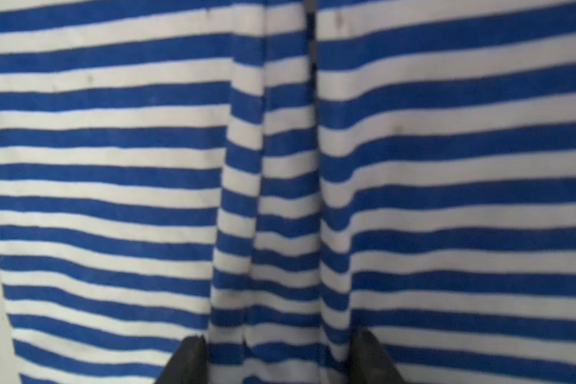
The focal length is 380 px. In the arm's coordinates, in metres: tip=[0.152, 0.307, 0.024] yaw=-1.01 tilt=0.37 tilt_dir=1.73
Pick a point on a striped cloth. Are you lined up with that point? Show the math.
Striped cloth: pixel (528, 184)
Where the gripper would land: (273, 346)
Error right in the image ≈ 0.050 m
Error up in the image ≈ 0.045 m
Image right, in the arm's axes = (cos(yaw), sin(yaw)) = (cos(-1.01), sin(-1.01)) = (0.532, -0.847)
Image up, in the arm's axes = (-sin(yaw), cos(yaw)) = (0.847, 0.532)
Move = error right × image right + error up × image up = 0.050 × (0.532, -0.847) + 0.045 × (0.847, 0.532) = (0.065, -0.018) m
New position = tip + move = (0.152, 0.307) + (0.065, -0.018) = (0.217, 0.289) m
Distance to move = √(0.065² + (-0.018)²) = 0.067 m
Lined up (within 0.02 m)? 0.067 ≥ 0.02, so no
